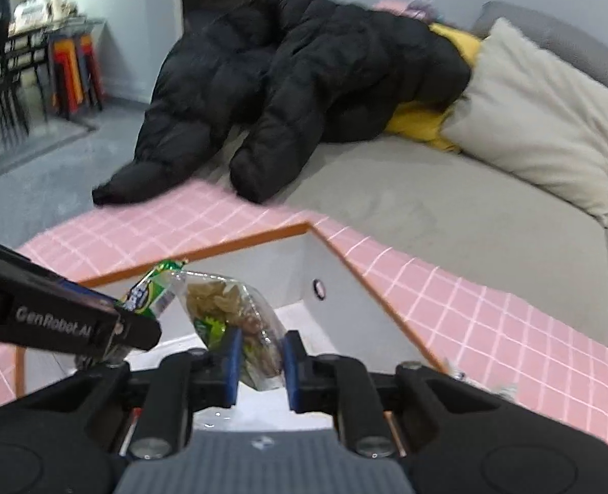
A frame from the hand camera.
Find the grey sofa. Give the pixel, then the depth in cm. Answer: column 448, row 210, 63.9 cm
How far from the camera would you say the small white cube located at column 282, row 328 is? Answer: No small white cube visible
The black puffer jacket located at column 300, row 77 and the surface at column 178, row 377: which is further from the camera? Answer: The black puffer jacket located at column 300, row 77
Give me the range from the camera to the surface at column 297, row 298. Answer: 45.2 cm
